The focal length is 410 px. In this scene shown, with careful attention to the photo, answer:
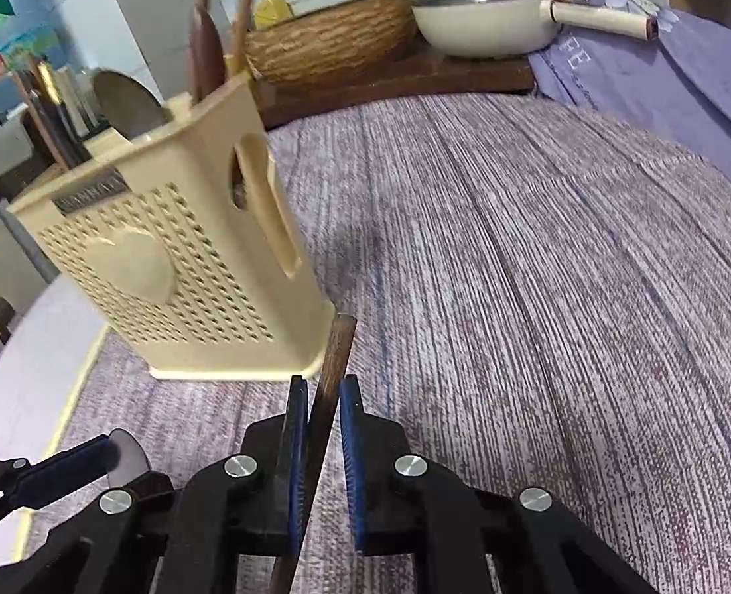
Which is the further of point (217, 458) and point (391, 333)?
point (391, 333)

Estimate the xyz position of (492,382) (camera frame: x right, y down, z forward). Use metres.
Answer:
(0.064, 0.043, 0.195)

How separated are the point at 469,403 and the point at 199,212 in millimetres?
149

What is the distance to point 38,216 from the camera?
15.6 centimetres

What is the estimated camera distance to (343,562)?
0.148 m

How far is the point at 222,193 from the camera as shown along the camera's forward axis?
0.483 feet

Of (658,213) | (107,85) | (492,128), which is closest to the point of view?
(107,85)

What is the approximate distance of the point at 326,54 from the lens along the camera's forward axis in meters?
0.648

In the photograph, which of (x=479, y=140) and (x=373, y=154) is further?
(x=373, y=154)

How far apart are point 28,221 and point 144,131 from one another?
3.25 inches

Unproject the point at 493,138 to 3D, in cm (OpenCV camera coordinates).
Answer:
(13.3, -15.8, 37.8)

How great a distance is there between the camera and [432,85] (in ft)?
1.991

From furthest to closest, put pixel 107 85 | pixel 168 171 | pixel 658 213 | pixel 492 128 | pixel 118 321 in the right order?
1. pixel 492 128
2. pixel 658 213
3. pixel 118 321
4. pixel 107 85
5. pixel 168 171

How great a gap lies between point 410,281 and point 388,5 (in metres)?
0.639

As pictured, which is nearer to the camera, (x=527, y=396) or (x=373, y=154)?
(x=527, y=396)

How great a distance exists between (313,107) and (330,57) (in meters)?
0.103

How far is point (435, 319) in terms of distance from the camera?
235mm

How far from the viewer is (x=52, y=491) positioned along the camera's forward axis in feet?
0.386

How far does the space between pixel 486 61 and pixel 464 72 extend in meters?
0.062

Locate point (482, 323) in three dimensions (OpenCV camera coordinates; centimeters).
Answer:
(6.6, 1.5, 22.3)

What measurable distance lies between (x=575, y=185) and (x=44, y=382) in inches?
19.40

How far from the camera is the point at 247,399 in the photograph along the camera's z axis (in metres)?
0.226

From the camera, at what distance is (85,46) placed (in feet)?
2.313
